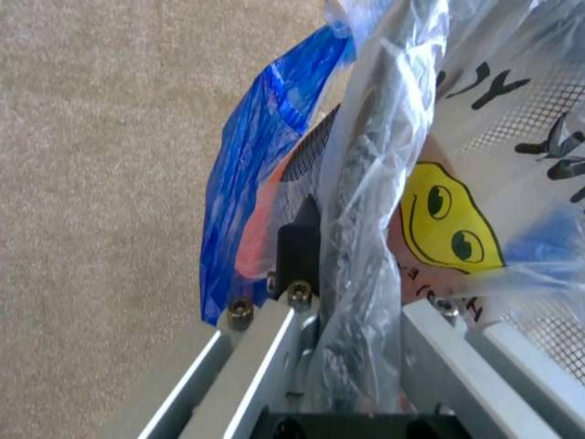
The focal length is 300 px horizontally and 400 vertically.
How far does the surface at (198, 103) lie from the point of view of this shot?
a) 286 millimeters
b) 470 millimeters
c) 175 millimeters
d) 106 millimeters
b)
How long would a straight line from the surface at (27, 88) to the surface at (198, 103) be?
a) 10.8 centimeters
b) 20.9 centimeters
b)
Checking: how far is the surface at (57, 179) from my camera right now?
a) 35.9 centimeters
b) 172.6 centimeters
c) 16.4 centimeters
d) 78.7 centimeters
a)
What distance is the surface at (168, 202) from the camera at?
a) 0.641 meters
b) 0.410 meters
b)
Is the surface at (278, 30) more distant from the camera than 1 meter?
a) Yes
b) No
b)
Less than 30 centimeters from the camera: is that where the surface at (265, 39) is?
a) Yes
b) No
b)
